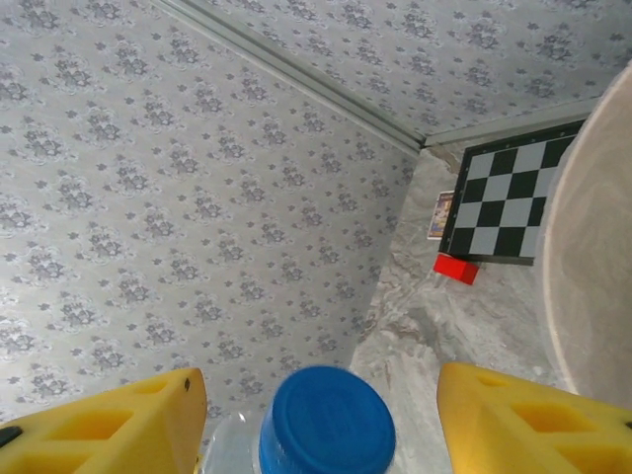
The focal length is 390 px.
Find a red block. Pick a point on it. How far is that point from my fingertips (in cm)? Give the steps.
Where the fingertips would meet: pixel (321, 383), depth ≈ 9.3 cm
Red block: pixel (461, 271), depth ≈ 56.9 cm
Forward = object depth - fingertip depth = 56.9 - 9.3 = 47.6 cm
Right of the fingertips ≈ 21.2 cm
Down from the fingertips ≈ 1.4 cm
Total distance = √(forward² + right² + down²) = √(47.6² + 21.2² + 1.4²) = 52.1 cm
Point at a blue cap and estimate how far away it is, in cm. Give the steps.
Pixel: (328, 424)
Edges: (265, 420), (392, 420)
Size in pixels = 392 - 265 = 127 px
True size ≈ 2.9 cm
Depth = focal length · true size / size in pixels = 390 · 2.9 / 127 = 8.9 cm
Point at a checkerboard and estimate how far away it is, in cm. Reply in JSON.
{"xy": [506, 175], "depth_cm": 54.2}
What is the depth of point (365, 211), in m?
0.827
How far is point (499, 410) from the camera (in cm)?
6.7
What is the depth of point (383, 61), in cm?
62.3
